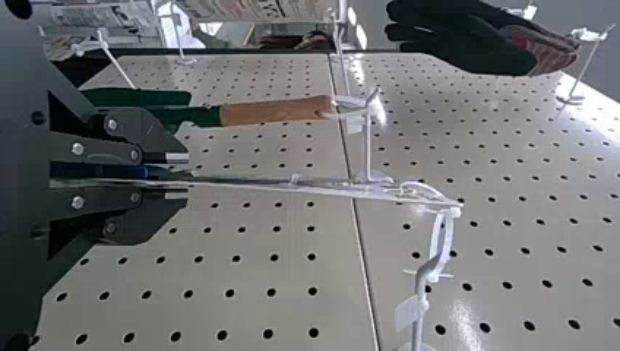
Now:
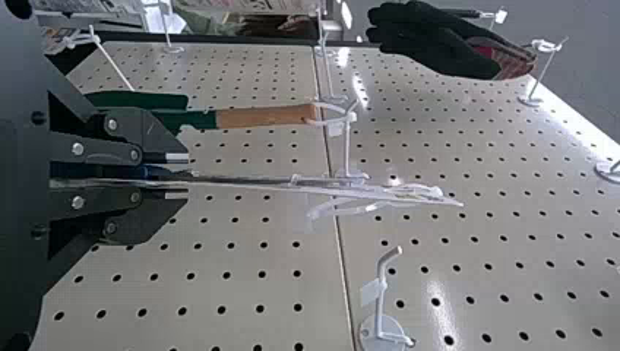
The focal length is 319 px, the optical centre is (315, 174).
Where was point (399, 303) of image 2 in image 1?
[440, 329]
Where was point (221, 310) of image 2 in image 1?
[222, 336]
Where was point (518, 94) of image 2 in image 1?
[556, 92]
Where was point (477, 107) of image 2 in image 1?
[510, 107]
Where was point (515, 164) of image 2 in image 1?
[564, 165]
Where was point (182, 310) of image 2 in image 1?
[175, 335]
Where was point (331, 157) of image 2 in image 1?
[350, 161]
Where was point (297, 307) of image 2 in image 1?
[313, 333]
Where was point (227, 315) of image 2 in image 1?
[229, 341]
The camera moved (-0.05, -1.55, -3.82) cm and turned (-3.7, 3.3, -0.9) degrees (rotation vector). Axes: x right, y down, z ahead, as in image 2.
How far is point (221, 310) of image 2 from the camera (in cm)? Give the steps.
Same point in image 1: (222, 336)
Lens distortion: small
Corrected for the turn = (222, 336) rotated by (3.7, -3.3, 0.9) degrees = (202, 312)
Shift in x = 202 - 221 = -19 px
Pixels from centre = 202 - 315 = -113 px
Depth = (focal length * move right - pixels from centre * move ahead) / shift = (319 * (-0.05) - (-113) * (-3.82)) / (-19) = (-15.95 - 431.66) / (-19) = -447.61 / (-19) = 23.6 cm
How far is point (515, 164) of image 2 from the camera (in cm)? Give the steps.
Same point in image 1: (564, 165)
Lens distortion: small
Corrected for the turn = (564, 165) rotated by (3.7, -3.3, 0.9) degrees = (537, 149)
Shift in x = 537 - 515 = 22 px
Pixels from centre = 537 - 315 = 222 px
Depth = (focal length * move right - pixels from centre * move ahead) / shift = (319 * (-0.05) - 222 * (-3.82)) / 22 = (-15.95 - (-848.04)) / 22 = 832.09 / 22 = 37.8 cm
